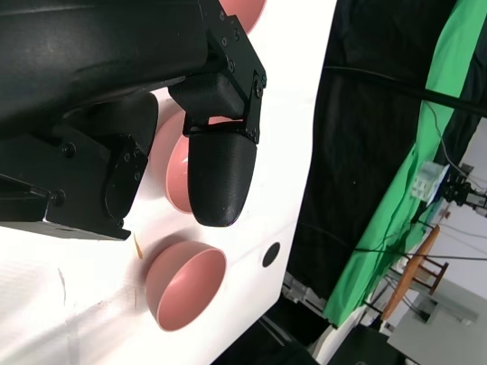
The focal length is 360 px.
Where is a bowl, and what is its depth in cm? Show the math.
Position in the image: (176, 271)
Edges: (151, 312), (215, 248)
Apparent size = sqrt((215 - 151)^2 + (312 - 248)^2) = 91 px
Physical size ≈ 11.3 cm
Distance from the camera = focal length * physical size / apparent size = 360 * 11.3 / 91 = 44.7 cm
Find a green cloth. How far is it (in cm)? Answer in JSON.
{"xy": [387, 232], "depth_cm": 97.7}
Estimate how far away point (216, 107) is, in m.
0.122
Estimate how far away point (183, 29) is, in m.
0.084
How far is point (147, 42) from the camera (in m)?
0.075
